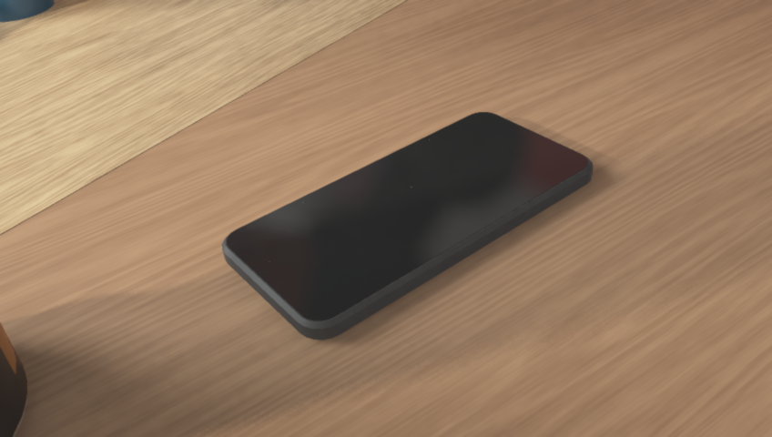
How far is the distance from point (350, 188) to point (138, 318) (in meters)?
0.094

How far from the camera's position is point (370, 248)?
269mm

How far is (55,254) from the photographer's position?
29.5 centimetres

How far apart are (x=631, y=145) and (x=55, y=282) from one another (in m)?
0.240

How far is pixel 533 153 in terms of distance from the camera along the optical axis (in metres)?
0.311

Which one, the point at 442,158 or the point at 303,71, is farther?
the point at 303,71

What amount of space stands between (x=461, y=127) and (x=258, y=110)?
109 millimetres

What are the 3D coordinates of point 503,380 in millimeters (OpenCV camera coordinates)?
(35, 49, 226)

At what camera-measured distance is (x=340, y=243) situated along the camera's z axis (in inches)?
10.74

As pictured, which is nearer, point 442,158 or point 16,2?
point 442,158

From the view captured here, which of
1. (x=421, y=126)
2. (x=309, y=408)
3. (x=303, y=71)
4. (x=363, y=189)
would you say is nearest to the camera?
(x=309, y=408)

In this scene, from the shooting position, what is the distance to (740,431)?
8.08 inches

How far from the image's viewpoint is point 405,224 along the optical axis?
0.915ft

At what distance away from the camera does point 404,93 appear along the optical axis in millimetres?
381

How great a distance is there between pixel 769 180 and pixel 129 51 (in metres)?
0.353

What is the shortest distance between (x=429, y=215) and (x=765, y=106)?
175mm

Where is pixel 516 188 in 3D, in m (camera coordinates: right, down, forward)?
(0.051, -0.011, 0.292)

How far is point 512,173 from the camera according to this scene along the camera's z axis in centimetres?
30.1

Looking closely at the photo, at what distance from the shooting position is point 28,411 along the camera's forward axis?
231 mm

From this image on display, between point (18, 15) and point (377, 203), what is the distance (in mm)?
354

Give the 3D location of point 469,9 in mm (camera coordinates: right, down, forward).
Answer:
(51, -129, 464)

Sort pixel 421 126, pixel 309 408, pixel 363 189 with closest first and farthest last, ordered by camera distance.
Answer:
pixel 309 408 → pixel 363 189 → pixel 421 126

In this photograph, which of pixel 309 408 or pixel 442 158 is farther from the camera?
pixel 442 158
